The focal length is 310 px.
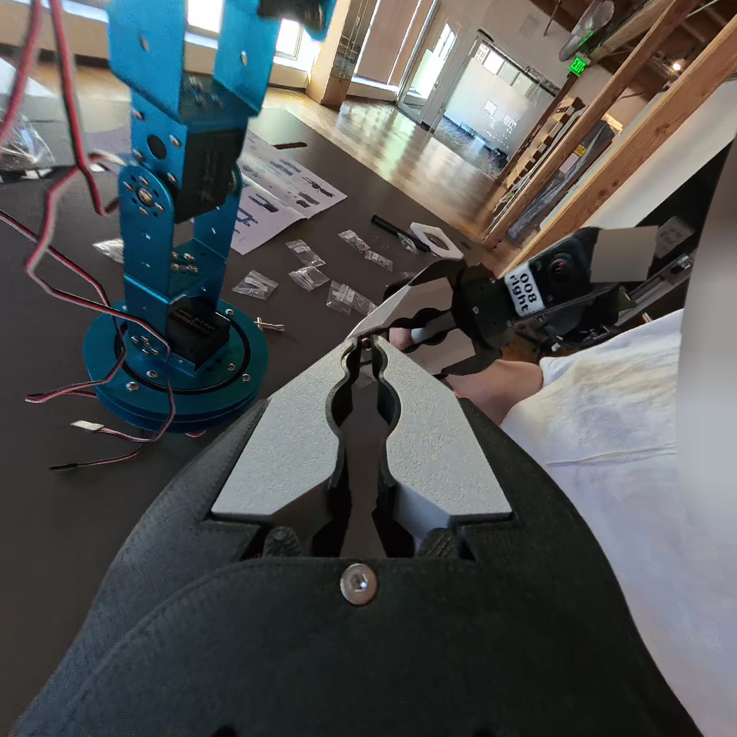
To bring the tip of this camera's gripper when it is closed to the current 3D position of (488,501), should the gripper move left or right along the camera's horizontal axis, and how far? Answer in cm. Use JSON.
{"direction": "right", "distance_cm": 2.6}

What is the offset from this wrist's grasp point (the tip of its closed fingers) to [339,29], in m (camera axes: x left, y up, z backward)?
(0.437, 5.109, -4.518)

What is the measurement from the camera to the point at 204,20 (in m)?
3.60

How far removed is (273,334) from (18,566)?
0.27 metres

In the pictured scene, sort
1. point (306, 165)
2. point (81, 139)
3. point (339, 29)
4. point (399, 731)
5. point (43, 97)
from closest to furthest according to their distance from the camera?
point (399, 731) < point (81, 139) < point (43, 97) < point (306, 165) < point (339, 29)

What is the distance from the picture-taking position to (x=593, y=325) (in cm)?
266.5

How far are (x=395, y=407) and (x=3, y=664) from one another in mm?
254

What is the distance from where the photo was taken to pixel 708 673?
15.0 cm

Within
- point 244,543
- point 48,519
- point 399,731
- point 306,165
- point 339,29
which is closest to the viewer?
point 399,731

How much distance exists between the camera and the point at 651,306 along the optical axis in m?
4.58

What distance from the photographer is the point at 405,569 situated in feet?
0.17

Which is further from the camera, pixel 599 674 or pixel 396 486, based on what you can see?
pixel 396 486

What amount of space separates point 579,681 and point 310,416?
0.234 ft

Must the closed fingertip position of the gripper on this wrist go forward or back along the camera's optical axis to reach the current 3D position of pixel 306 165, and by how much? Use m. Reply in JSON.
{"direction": "forward", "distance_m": 0.601}

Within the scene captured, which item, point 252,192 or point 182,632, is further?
point 252,192

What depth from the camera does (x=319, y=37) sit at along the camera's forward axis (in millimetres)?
112

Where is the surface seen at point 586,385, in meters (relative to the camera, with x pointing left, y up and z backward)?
(-0.207, -0.017, -0.294)

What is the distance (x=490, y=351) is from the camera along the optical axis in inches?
9.97

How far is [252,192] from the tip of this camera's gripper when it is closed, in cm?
52.8

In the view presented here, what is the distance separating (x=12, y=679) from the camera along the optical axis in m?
0.16

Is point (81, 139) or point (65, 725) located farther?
point (81, 139)

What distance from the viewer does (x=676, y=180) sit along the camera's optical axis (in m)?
3.87

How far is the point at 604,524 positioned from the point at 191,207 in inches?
12.34

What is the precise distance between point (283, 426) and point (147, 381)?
0.578 ft

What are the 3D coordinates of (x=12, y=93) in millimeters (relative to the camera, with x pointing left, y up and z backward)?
(121, 93, -105)

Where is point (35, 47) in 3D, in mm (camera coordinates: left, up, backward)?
(102, 99, -95)

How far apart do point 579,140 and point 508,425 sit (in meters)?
5.01
